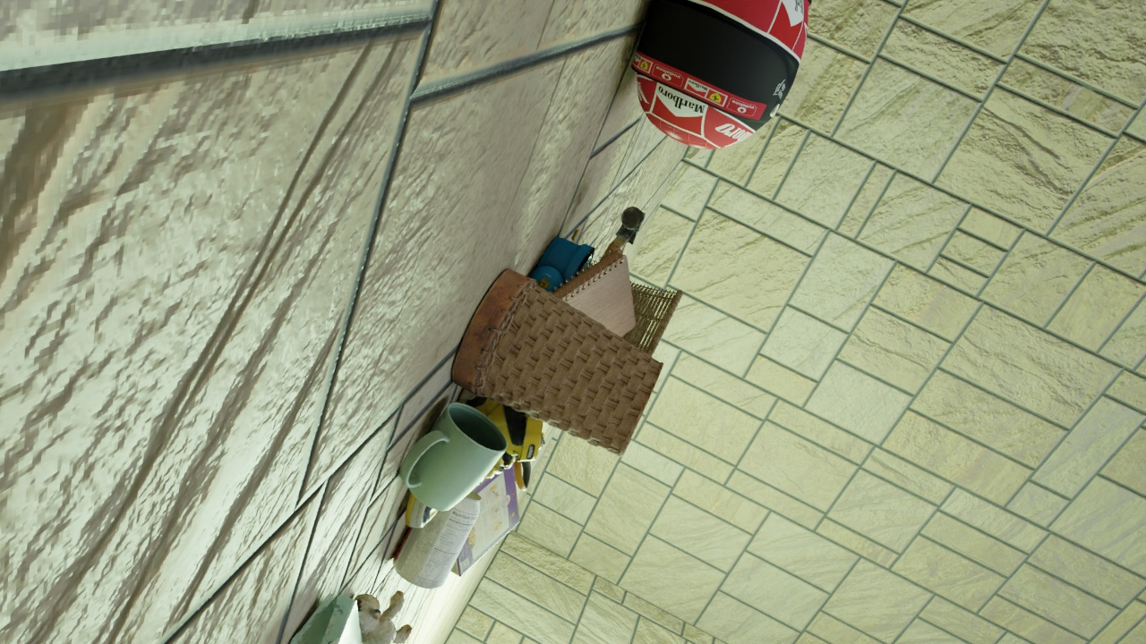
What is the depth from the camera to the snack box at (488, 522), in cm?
127.7
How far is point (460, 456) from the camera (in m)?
0.885
